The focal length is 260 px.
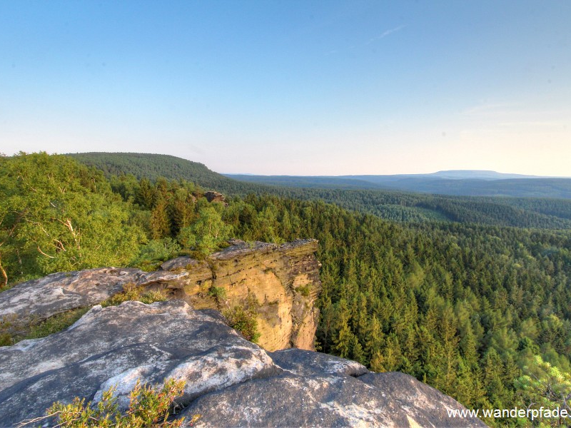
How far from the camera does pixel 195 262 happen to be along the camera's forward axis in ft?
63.1

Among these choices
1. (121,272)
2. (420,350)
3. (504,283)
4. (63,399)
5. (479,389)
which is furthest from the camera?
(504,283)

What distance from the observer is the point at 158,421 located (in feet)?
12.0

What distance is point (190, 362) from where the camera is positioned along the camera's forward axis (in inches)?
201

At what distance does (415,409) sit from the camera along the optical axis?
5.08 m

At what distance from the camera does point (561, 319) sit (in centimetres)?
6666

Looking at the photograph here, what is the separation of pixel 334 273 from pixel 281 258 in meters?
32.9

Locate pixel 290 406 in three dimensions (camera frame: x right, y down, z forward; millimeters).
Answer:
(70, 3220, 4384)

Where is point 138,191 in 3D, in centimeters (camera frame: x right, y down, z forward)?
(-3280, -489, 5794)

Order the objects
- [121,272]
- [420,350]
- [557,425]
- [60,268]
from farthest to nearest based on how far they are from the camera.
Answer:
1. [420,350]
2. [60,268]
3. [121,272]
4. [557,425]

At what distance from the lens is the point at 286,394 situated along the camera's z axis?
15.2ft

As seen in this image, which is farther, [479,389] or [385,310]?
[385,310]

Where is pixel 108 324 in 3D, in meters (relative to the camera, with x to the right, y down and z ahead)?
(-5.34, 3.33, 7.76)

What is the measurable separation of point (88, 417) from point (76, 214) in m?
20.2

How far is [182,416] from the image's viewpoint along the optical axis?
382cm

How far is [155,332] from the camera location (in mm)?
7598

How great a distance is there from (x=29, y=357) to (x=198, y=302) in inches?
520

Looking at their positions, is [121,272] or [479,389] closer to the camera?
[121,272]

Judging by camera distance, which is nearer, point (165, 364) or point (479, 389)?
point (165, 364)

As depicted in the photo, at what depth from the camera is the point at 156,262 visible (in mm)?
17547

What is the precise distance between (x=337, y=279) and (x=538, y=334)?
147 feet

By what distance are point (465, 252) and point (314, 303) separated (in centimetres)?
6810

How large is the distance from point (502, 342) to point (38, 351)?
69817 millimetres
